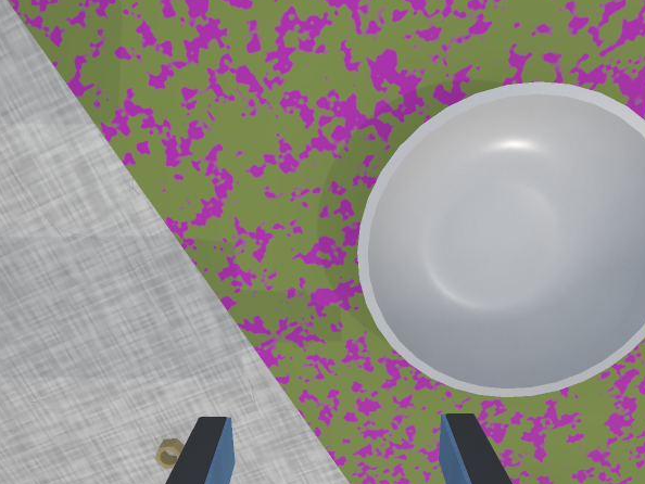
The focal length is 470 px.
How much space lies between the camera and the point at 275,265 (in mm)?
163

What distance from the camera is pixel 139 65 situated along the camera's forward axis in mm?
149

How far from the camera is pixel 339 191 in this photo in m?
0.16

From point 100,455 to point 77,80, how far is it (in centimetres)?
14.2

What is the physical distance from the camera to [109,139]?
0.15 m

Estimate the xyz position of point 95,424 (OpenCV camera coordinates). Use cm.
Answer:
(-8.9, 7.1, 18.4)

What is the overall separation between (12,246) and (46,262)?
0.041ft

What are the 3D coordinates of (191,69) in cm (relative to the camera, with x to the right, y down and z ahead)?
(-4.1, -5.4, 14.8)

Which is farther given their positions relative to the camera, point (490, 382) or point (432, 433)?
point (432, 433)

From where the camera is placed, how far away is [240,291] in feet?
0.55

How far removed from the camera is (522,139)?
0.14 meters

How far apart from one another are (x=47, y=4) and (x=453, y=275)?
0.502 ft

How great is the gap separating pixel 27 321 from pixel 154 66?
0.10 m

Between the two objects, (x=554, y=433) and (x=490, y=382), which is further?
(x=554, y=433)

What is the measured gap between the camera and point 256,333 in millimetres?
170

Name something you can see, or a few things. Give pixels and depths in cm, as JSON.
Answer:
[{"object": "bowl", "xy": [521, 240], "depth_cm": 15.2}, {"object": "nut", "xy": [164, 456], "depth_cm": 18.4}]

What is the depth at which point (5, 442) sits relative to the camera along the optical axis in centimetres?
18.9
